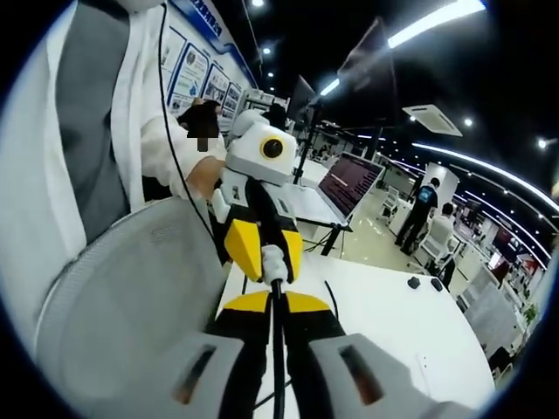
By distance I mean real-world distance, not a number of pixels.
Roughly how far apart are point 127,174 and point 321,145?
16.544ft

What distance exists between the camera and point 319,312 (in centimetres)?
7.9

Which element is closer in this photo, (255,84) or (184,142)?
(184,142)

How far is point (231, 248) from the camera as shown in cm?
13.8

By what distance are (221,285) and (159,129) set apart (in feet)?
1.228

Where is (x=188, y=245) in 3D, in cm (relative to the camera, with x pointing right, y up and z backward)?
(-17.3, -6.7, -31.2)

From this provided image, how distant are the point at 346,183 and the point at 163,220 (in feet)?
2.140

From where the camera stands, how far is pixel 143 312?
17.7 centimetres

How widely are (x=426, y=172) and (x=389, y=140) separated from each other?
1651 millimetres

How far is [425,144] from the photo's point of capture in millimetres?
3705

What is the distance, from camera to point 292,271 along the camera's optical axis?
0.437 feet

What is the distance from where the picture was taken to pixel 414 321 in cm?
43.4

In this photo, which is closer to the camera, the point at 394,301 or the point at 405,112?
the point at 394,301

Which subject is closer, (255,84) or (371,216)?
(255,84)

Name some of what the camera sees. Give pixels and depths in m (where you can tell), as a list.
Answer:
- cable (278,348)
- gland (272,262): 0.129 m

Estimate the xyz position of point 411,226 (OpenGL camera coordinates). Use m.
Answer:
(2.560, -0.315, -2.894)

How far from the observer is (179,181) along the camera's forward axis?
0.269 meters

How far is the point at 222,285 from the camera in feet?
1.384
